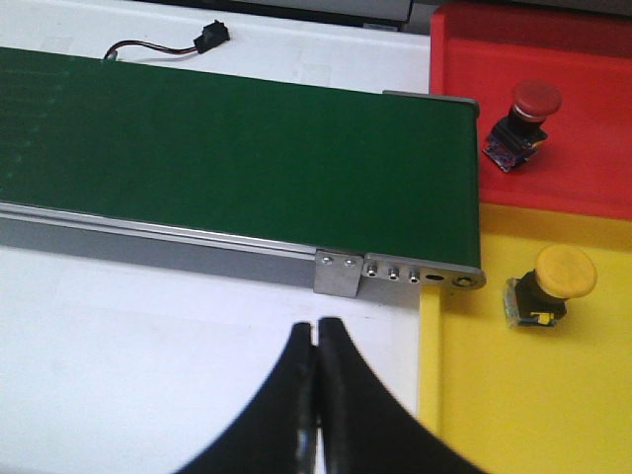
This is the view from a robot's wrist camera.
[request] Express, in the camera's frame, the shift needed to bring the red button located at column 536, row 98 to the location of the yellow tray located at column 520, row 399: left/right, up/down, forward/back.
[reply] 1.3 inches to the left, then 8.7 inches down, then 1.9 inches back
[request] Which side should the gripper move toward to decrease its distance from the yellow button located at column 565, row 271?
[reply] Right
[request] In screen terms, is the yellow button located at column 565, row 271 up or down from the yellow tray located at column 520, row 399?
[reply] Up
